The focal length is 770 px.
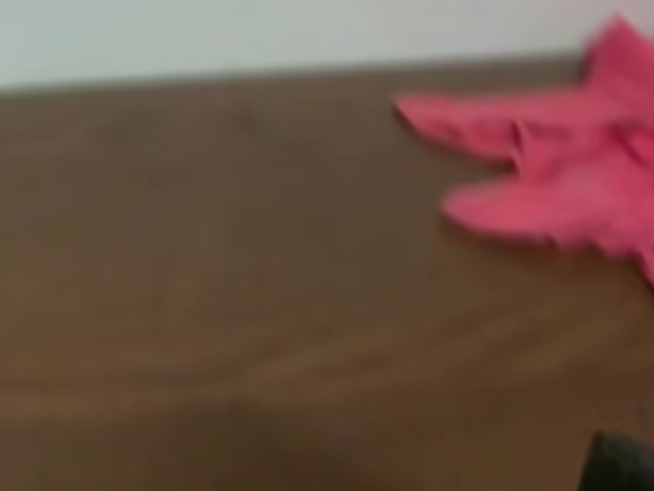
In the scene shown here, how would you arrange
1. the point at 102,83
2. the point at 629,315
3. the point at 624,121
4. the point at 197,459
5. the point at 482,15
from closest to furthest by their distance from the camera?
the point at 197,459
the point at 629,315
the point at 624,121
the point at 102,83
the point at 482,15

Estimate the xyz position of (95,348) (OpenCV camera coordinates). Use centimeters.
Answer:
(-10.6, 4.7, 34.1)

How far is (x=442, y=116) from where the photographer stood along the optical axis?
0.544 metres

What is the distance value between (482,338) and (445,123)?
0.686 ft

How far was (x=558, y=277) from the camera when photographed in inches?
16.33

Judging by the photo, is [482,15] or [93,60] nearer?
[93,60]

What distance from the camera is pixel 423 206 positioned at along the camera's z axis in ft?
1.514

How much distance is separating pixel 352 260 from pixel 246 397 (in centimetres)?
11.3

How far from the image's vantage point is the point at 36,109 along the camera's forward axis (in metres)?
0.532

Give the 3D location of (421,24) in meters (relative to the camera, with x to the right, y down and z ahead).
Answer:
(0.070, -0.169, 0.600)

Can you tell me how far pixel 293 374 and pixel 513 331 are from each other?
4.22 inches

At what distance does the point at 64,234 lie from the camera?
16.19 inches

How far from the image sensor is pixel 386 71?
616 mm

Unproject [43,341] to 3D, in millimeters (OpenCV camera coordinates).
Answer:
(-132, 45, 342)

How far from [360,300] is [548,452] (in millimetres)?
109

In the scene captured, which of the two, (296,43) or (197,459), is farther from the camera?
(296,43)

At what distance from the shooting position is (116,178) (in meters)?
0.462

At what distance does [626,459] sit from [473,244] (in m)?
0.343

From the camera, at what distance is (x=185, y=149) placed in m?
0.496

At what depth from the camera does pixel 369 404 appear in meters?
0.330

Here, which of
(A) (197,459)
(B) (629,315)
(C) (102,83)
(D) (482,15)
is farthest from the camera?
(D) (482,15)

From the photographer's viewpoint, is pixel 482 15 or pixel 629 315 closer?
pixel 629 315
